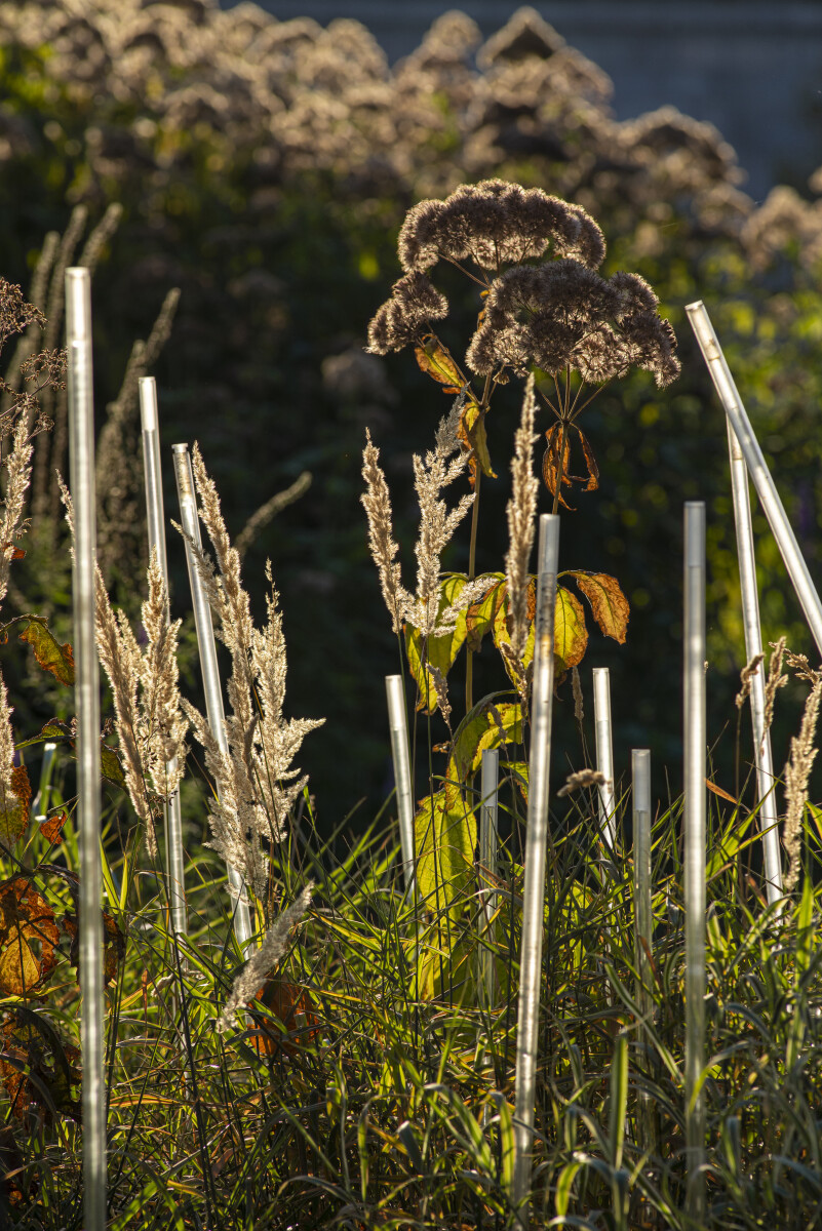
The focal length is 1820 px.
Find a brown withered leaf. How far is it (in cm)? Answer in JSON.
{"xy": [555, 462], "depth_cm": 108.5}
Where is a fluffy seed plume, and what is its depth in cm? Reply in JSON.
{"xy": [520, 521], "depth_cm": 89.3}
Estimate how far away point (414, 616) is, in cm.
105.1
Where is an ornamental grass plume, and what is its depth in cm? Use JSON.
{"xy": [251, 710], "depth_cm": 100.8}
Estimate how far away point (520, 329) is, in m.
1.023
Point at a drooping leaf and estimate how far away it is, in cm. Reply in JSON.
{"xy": [436, 645], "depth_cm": 113.3}
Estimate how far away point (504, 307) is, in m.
1.024
